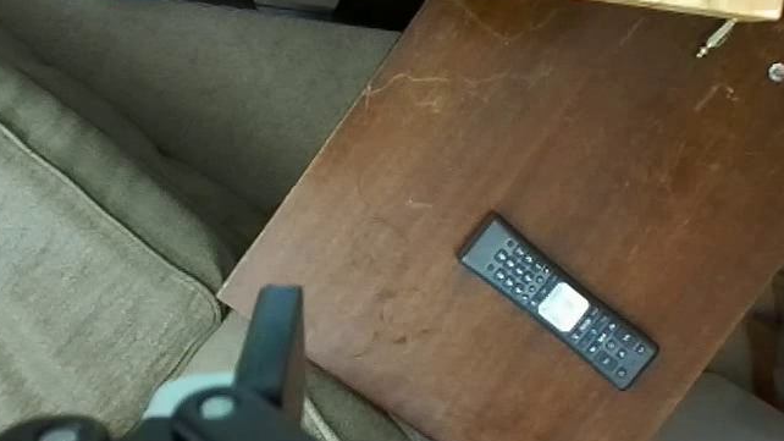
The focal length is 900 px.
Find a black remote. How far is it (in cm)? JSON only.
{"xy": [501, 258], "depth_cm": 74.4}
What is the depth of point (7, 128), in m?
0.84
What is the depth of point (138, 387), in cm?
87.9
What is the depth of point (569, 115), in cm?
74.8
